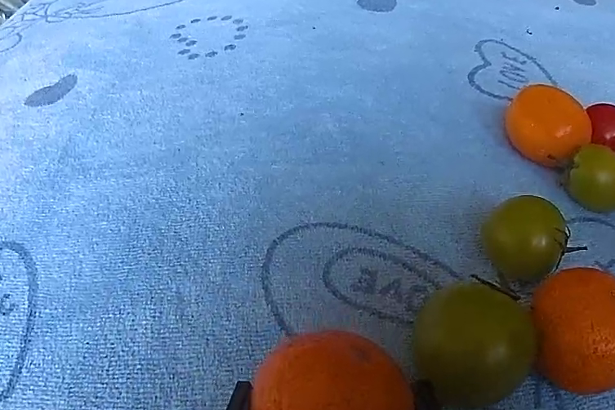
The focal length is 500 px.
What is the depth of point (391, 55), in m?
0.278
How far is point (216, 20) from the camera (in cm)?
30.9
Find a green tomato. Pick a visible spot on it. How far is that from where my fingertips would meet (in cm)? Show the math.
Where the fingertips would meet: at (332, 397), depth: about 13.1 cm
Green tomato: at (471, 340), depth: about 12.2 cm
Forward = object depth - fingertip depth = 12.2 - 13.1 = -0.9 cm
Right of the fingertips: about 3.5 cm
Down from the fingertips: about -1.6 cm
Total distance = sqrt(forward^2 + right^2 + down^2) = sqrt((-0.9)^2 + 3.5^2 + (-1.6)^2) = 4.0 cm
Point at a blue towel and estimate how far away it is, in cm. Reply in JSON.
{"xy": [190, 160], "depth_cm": 20.4}
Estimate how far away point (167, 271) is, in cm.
16.5
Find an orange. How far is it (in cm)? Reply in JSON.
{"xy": [331, 399], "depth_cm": 9.8}
